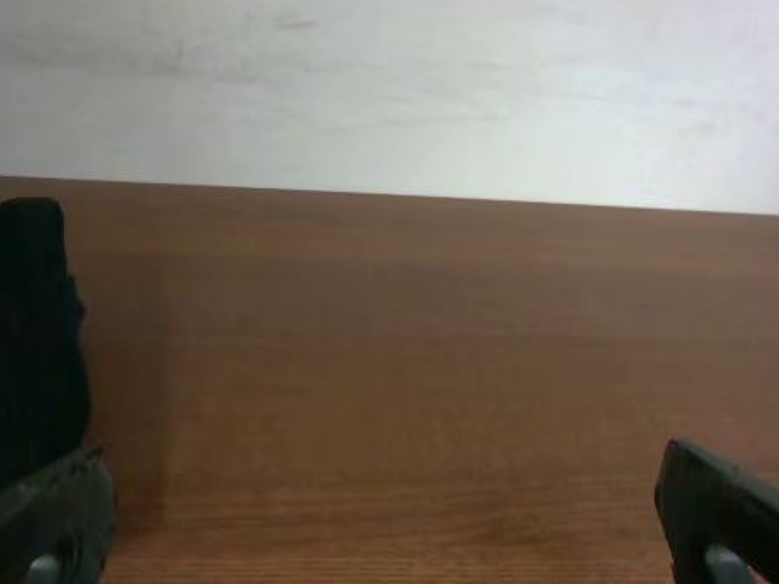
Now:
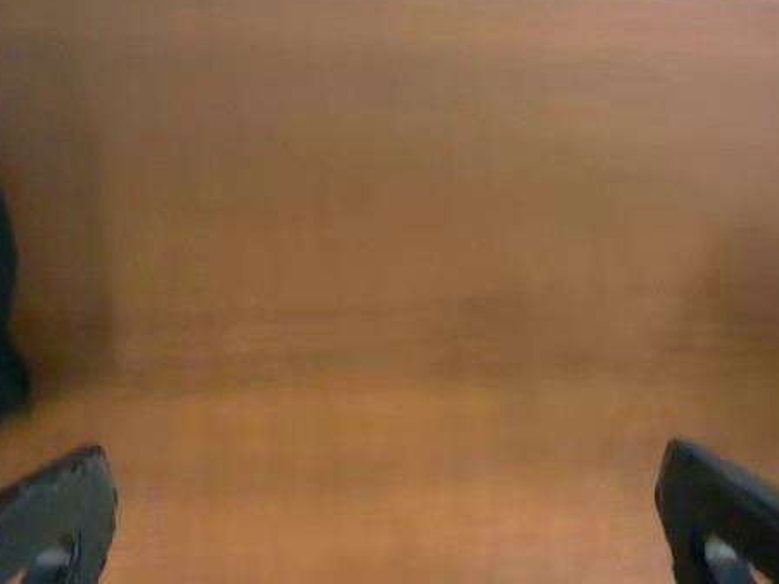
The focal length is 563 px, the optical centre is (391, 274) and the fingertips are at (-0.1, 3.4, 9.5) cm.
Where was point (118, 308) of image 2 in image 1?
[172, 470]
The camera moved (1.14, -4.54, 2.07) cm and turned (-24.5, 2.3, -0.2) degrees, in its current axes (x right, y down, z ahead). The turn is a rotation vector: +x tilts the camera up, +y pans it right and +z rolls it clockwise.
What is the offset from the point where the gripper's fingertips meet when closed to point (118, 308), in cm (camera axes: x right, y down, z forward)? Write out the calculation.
Same point in image 1: (172, 470)
Lens distortion: small
Corrected for the turn = (172, 470) rotated by (24.5, -2.3, 0.2) degrees = (157, 222)
Shift in y = 222 - 308 = -86 px
Pixels from centre = 222 - 274 = -52 px
Depth = (focal length * move down - pixels from centre * move ahead) / shift = (563 * (-4.54) - (-52) * 2.07) / (-86) = (-2556.02 - (-107.64)) / (-86) = -2448.38 / (-86) = 28.5 cm
Right of the camera = (x - centre x) * depth / focal length = (118 - 391) * 28.5 / 563 = -13.8 cm
Down from the camera = (y - centre y) * depth / focal length = (308 - 274) * 28.5 / 563 = 1.7 cm
From the fingertips = (right, down, depth) - fingertips = (-13.8, 1.7, 28.5) - (-0.1, 3.4, 9.5) = (-13.7, -1.7, 19.0) cm
If I closed now, would that point be between the fingertips? no
